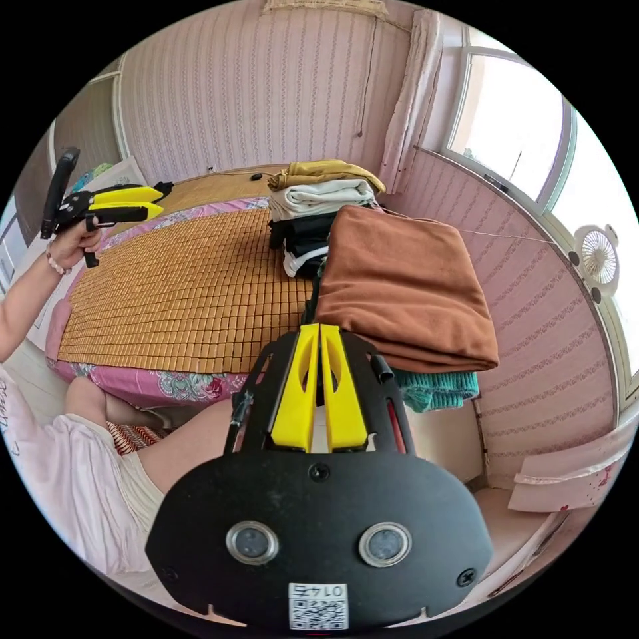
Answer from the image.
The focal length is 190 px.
Checking: how far is the spot at x=453, y=200 from my camera right now in millimetres?

Somewhere near 851 millimeters.

How far apart are the spot at x=188, y=389 and the spot at x=236, y=237 in real space, point to point in millimetres?

Best guess: 567 millimeters.

Of the two, the spot at x=236, y=237 and the spot at x=381, y=297, which is closest to the camera?

The spot at x=381, y=297 is in front.

